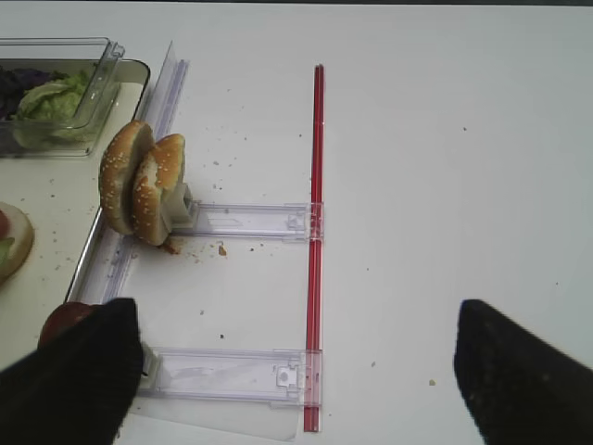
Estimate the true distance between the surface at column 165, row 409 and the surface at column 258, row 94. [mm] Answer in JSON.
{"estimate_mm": 310}
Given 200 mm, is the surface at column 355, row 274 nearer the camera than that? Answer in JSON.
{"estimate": false}
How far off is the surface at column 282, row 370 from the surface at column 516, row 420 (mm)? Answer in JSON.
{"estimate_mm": 249}
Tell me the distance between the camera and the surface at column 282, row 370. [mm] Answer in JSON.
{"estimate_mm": 313}
